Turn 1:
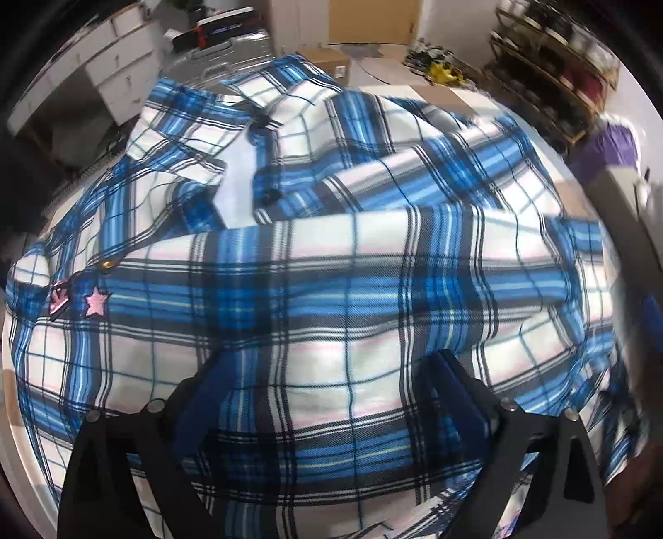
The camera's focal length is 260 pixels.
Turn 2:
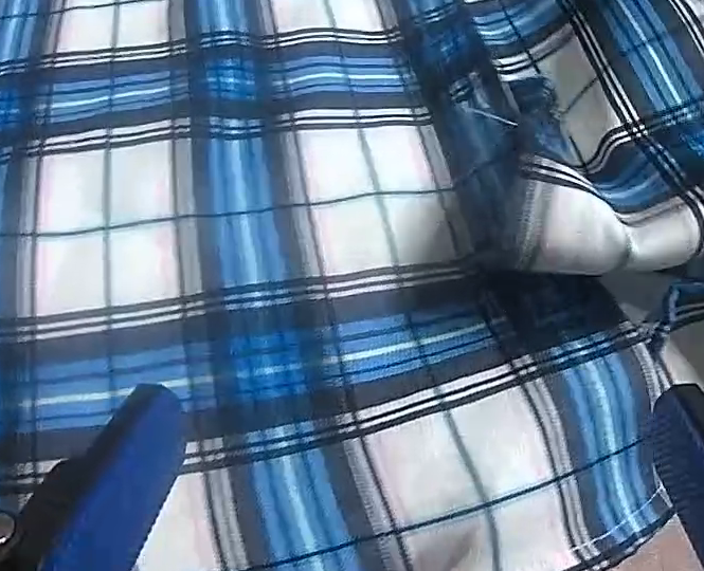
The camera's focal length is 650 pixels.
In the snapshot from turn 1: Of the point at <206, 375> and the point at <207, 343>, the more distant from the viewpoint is the point at <207, 343>.
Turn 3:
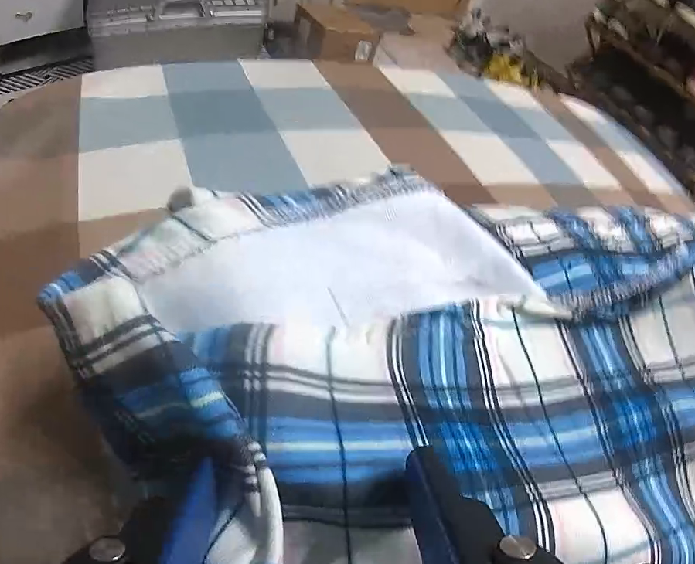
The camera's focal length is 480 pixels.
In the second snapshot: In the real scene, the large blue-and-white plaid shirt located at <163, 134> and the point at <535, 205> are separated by 0.108 m, point to point.
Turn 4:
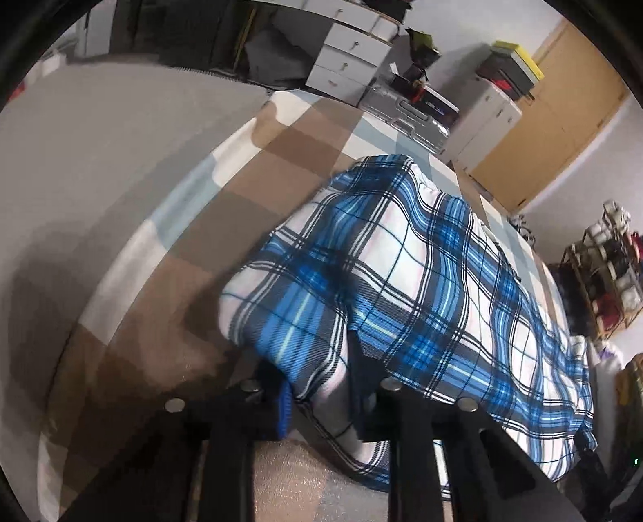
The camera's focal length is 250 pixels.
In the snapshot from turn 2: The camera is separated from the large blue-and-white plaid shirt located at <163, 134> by 0.182 m.
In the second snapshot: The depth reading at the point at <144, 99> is 0.186 m.
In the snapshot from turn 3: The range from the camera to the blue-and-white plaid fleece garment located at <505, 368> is 0.169 m.
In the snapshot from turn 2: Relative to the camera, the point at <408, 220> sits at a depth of 0.185 m.
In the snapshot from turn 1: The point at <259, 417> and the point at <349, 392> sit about 0.042 m from each other.
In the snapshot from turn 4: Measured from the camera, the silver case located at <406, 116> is 1.010 m away.
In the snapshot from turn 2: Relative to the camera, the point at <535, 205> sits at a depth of 0.159 m.
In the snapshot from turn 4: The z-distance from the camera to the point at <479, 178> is 1.714 m.
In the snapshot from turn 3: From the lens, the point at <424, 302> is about 0.169 m away.
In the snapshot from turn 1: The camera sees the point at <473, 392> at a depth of 0.072 m.
